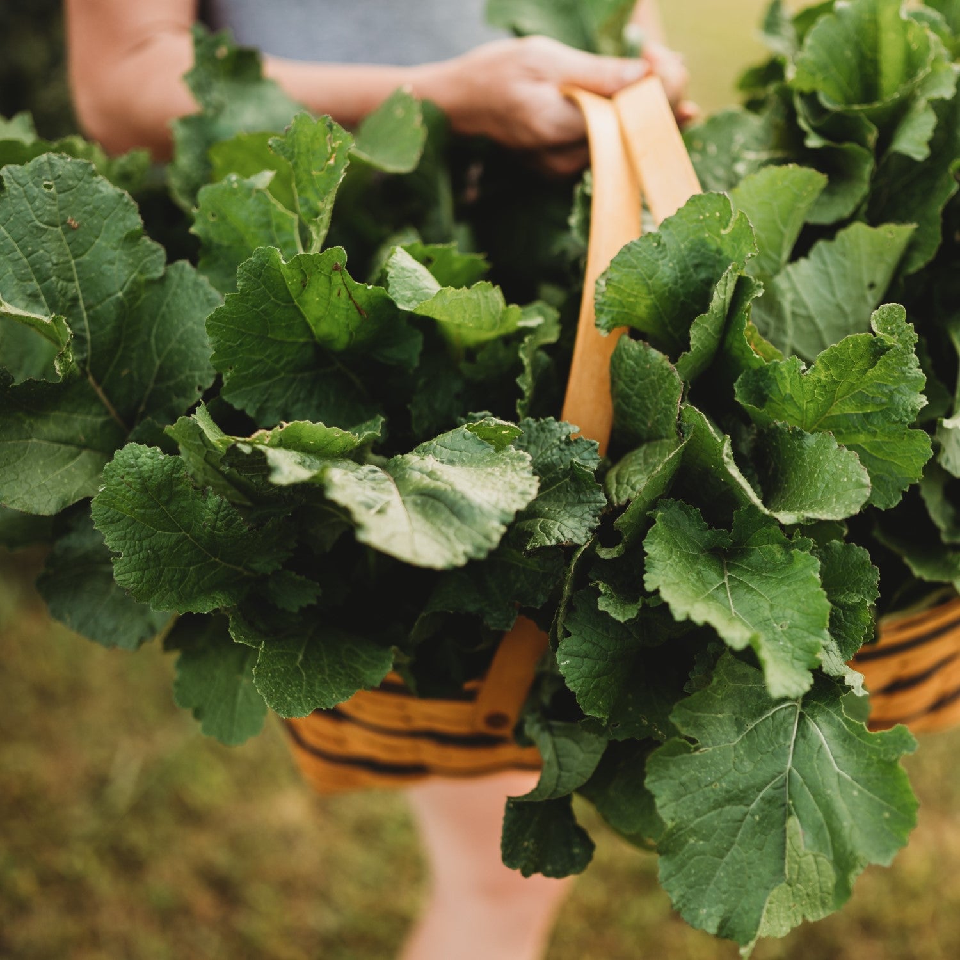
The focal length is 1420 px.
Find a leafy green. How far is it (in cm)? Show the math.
Location: (774, 804)
Opposite edges: (676, 908), (854, 724)
Size in pixels = sqrt((854 - 676)^2 + (908 - 724)^2) = 256 px
True size ≈ 11.1 cm
Depth = focal length * true size / size in pixels = 1420 * 11.1 / 256 = 61.6 cm
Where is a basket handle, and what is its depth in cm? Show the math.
Location: (589, 403)
Opposite edges: (503, 729), (652, 77)
Size in pixels = sqrt((652 - 503)^2 + (729 - 77)^2) = 669 px
True size ≈ 31.8 cm
Depth = focal length * true size / size in pixels = 1420 * 31.8 / 669 = 67.5 cm
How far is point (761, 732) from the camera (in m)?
0.625
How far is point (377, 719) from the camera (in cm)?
73.4
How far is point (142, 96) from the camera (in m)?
0.902
